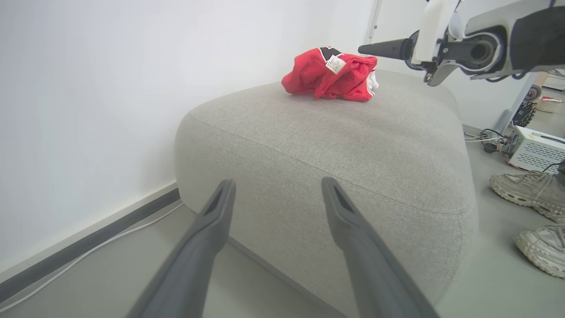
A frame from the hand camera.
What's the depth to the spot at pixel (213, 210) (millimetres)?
88 millimetres
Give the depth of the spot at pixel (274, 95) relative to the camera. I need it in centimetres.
48.2 centimetres
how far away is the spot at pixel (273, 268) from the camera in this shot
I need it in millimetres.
420 millimetres
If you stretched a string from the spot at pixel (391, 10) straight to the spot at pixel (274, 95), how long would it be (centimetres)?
135.7 centimetres
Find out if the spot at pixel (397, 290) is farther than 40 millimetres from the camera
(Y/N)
Y
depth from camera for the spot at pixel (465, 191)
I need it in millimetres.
280 millimetres
